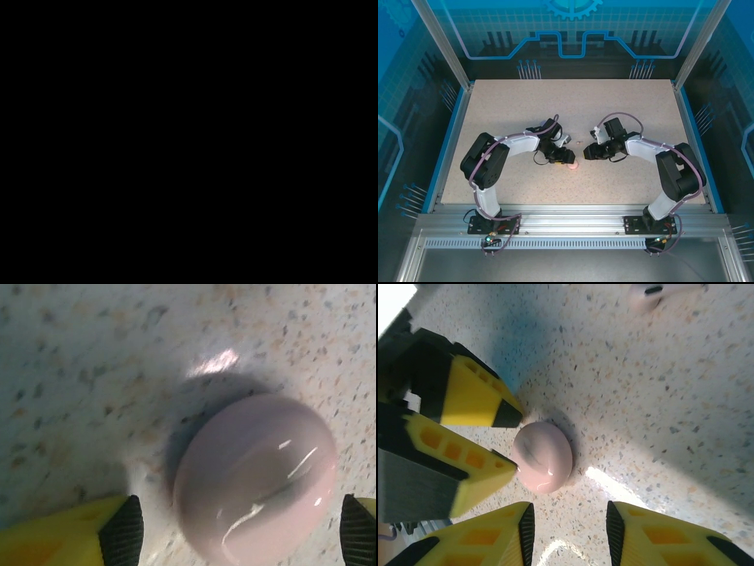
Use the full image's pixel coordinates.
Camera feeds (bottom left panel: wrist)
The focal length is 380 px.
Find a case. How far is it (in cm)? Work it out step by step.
Pixel: (254, 479)
Edge pixels: (191, 546), (319, 417)
Apparent size = sqrt((319 - 191)**2 + (546 - 417)**2) = 182 px
Actual size ~ 4.8 cm
Depth = focal length * actual size / apparent size = 380 * 4.8 / 182 = 10.0 cm
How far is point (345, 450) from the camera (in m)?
0.14
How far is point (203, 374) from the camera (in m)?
0.10
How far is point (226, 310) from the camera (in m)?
0.10
